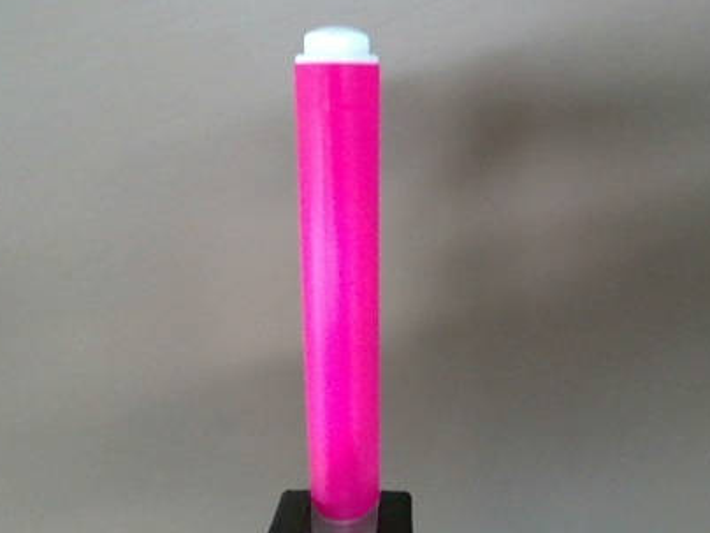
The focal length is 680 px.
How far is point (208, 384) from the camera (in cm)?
25.1
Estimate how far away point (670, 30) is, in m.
0.191
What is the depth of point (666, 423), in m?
0.237
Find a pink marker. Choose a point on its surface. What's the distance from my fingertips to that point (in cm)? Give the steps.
Where the fingertips would meet: pixel (344, 532), depth: about 16.4 cm
Pink marker: pixel (341, 287), depth: about 12.9 cm
Ahead = object depth - fingertip depth = 12.9 - 16.4 = -3.5 cm
Right of the fingertips: about 0.2 cm
Down from the fingertips: about -6.0 cm
Total distance = sqrt(ahead^2 + right^2 + down^2) = sqrt((-3.5)^2 + 0.2^2 + (-6.0)^2) = 6.9 cm
